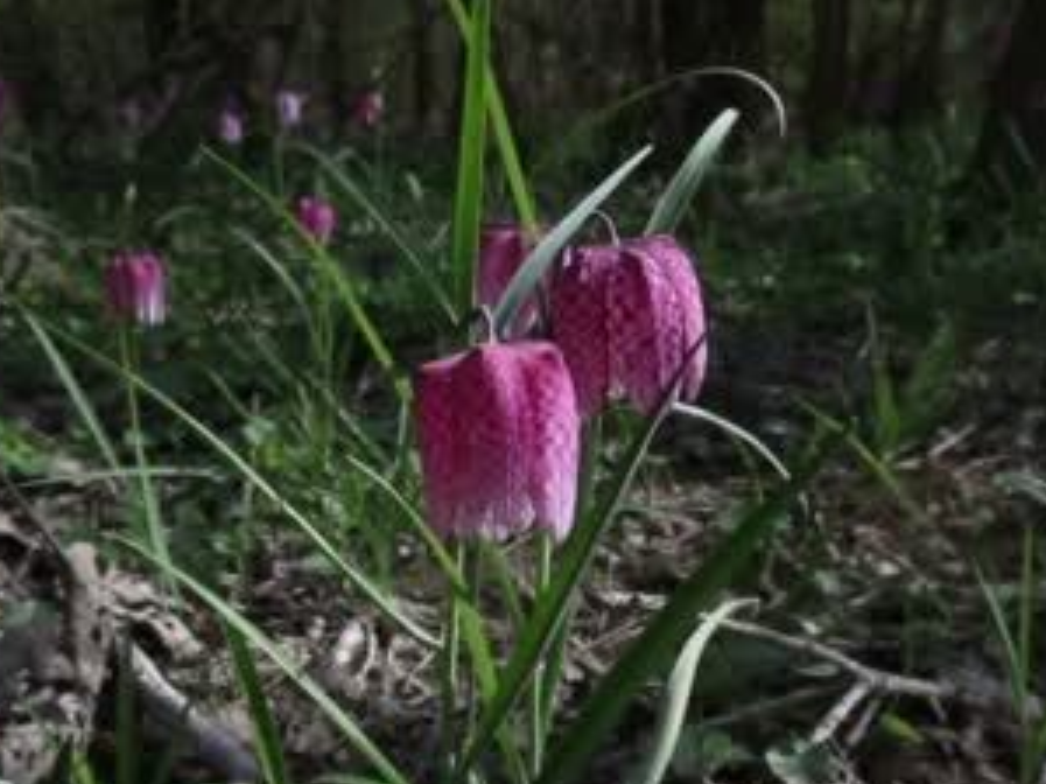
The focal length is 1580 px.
- nearer of the dead wood piece at (152, 677) and the blade of grass at (634, 677): the blade of grass
- the surface at (974, 743) distance from viewpoint: 0.516 m
- camera depth of the surface at (813, 687): 0.525 m
- the surface at (596, 306) depth value: 0.343 m
